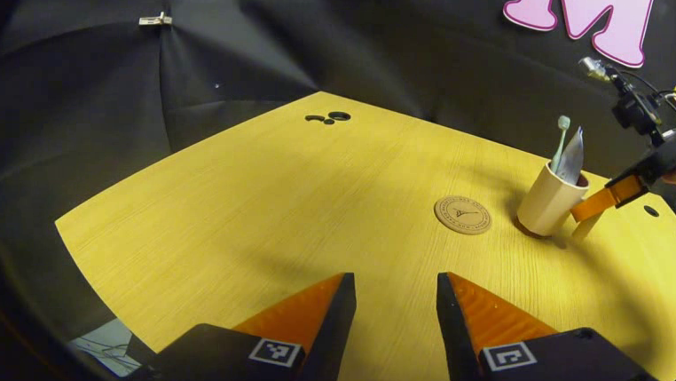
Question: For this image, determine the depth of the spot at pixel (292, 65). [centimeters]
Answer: 66.6 cm.

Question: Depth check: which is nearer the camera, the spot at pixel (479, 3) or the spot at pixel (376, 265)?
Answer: The spot at pixel (376, 265).

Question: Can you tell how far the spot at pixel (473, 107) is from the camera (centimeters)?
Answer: 57.0 cm.

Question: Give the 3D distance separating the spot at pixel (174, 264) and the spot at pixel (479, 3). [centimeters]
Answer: 69.4 cm.

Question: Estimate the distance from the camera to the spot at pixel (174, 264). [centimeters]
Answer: 26.4 cm.

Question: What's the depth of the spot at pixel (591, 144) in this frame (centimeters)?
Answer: 47.0 cm.

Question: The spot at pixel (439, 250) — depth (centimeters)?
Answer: 32.1 cm.

